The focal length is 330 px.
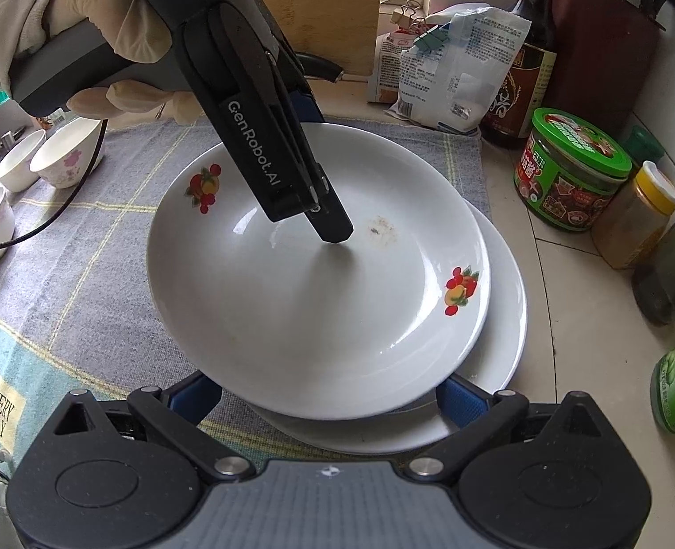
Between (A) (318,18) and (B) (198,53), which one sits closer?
(B) (198,53)

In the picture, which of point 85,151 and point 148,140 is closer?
point 85,151

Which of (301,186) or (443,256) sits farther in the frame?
(443,256)

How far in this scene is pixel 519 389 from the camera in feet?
0.564

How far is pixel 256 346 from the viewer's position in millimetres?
149

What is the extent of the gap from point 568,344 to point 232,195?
0.789 feet

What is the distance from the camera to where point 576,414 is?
6.8 cm

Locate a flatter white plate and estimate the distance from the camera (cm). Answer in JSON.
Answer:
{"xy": [504, 327], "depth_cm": 14.3}

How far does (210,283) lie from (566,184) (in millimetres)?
267

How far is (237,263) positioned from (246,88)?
0.097m

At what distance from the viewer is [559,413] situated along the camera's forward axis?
66 mm

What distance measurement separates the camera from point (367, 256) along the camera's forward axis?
0.177 m

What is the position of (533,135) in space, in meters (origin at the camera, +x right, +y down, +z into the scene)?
(0.169, -0.123, 0.230)

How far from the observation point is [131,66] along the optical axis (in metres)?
0.100

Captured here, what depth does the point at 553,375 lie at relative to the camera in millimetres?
175

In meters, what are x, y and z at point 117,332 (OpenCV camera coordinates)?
(-0.155, 0.039, 0.192)

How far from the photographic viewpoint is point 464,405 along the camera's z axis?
100mm

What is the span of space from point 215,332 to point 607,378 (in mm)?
260
